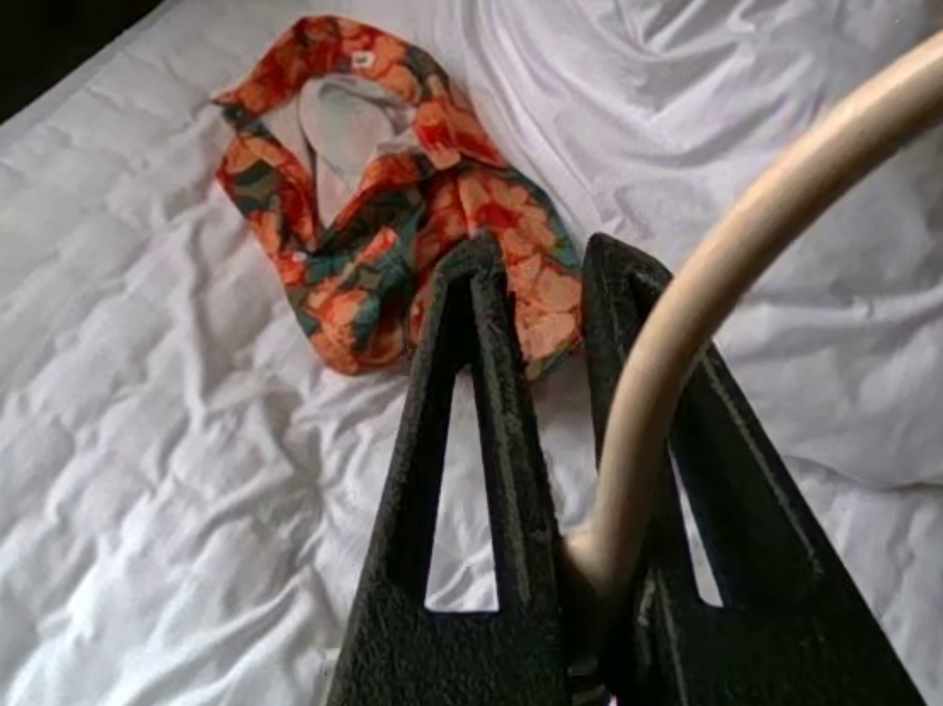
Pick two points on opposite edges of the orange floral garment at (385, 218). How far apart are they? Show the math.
Physical span ≈ 22.1 cm
Opposite edges: (280, 281), (498, 151)
Span in the image = sqrt((498 - 280)^2 + (281 - 151)^2) = 254 px
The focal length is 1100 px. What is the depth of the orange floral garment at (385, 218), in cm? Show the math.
Distance = focal length * physical span / span in the image = 1100 * 22.1 / 254 = 95.7 cm
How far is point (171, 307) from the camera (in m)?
0.92
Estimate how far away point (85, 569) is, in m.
0.76
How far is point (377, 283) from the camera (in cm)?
89.1
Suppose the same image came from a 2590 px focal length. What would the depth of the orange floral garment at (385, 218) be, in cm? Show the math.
Distance = focal length * physical span / span in the image = 2590 * 22.1 / 254 = 225.4 cm
